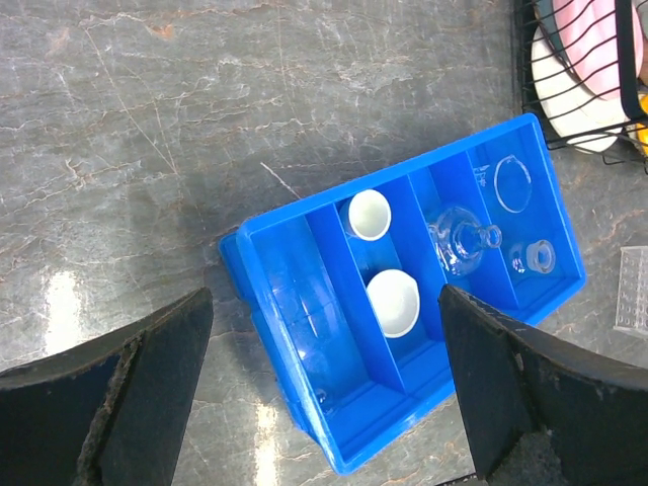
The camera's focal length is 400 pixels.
Query: From this vantage point, how far off is point (287, 104)? (Unit: mm)
Result: Depth: 378 mm.
Query: From this vantage point, how far off is point (568, 232)? (Unit: mm)
Result: Depth: 428 mm.
Query: From this vantage point, how far off is point (232, 438)? (Unit: mm)
Result: Depth: 335 mm.
